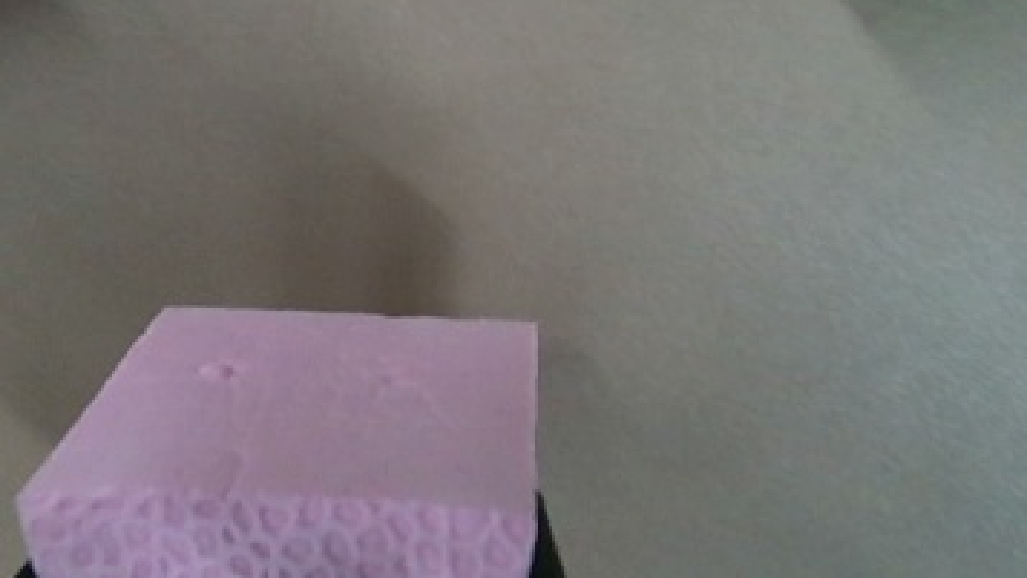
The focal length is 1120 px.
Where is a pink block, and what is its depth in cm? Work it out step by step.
Location: (283, 519)
Opposite edges: (41, 576), (525, 576)
Span in pixels = 525 − 41 = 484 px
Real span ≈ 5.6 cm
Depth = focal length × real span ÷ span in pixels = 1120 × 5.6 ÷ 484 = 13.0 cm
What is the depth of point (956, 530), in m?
0.206
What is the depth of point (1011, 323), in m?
0.198
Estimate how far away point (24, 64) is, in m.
0.204
